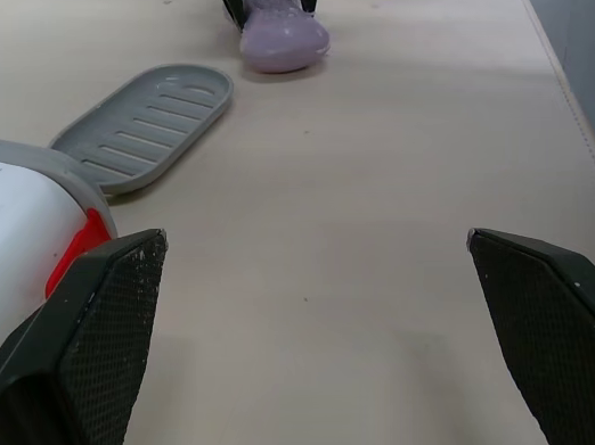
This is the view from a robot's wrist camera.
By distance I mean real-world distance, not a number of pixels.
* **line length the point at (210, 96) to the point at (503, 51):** 17.1 centimetres.
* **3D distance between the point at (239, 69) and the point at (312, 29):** 4.7 centimetres.
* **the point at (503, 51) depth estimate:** 25.9 centimetres.
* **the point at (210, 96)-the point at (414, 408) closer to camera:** The point at (414, 408).
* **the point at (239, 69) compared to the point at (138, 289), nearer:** The point at (138, 289).
